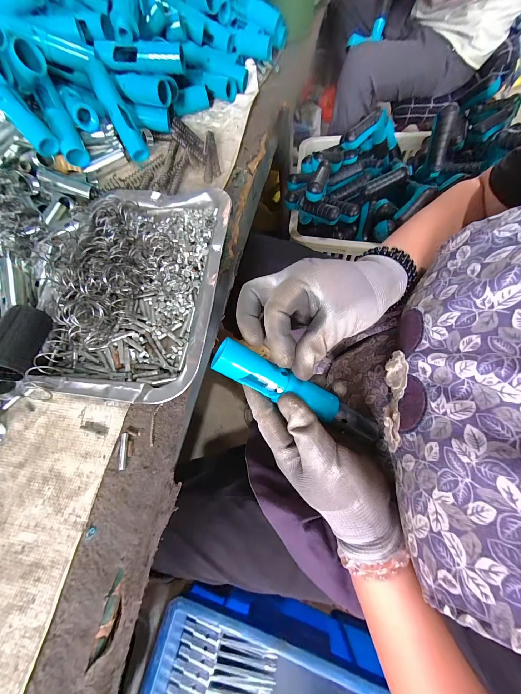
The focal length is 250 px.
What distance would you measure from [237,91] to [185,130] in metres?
0.136

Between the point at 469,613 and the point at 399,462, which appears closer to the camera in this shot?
the point at 469,613

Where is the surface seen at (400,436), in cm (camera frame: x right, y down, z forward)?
(10.1, 6.4, 17.8)

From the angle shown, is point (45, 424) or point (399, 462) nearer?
point (399, 462)

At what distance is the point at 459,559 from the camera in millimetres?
126

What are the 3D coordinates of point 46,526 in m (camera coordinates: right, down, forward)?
(-0.173, 0.145, 0.199)

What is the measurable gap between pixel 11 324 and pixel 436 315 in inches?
13.36

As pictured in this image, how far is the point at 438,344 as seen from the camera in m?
0.166

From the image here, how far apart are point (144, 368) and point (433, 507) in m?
0.240

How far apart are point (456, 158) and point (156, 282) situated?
766mm

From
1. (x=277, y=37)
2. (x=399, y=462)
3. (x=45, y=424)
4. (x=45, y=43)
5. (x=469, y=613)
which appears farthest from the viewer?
(x=277, y=37)

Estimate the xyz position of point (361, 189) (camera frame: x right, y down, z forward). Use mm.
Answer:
(243, -381, 594)

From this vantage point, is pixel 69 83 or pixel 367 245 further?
pixel 367 245

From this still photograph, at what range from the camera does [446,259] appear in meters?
0.194

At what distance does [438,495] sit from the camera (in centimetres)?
14.0

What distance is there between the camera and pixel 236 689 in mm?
321

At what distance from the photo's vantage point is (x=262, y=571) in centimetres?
28.0

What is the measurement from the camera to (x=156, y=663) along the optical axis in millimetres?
282

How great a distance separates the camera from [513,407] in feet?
0.422

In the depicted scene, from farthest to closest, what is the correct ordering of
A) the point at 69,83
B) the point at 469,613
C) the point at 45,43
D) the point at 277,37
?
the point at 277,37, the point at 69,83, the point at 45,43, the point at 469,613

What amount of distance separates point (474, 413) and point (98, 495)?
10.91 inches

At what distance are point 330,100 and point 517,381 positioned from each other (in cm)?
185.9

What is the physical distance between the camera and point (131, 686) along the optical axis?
40.5 centimetres
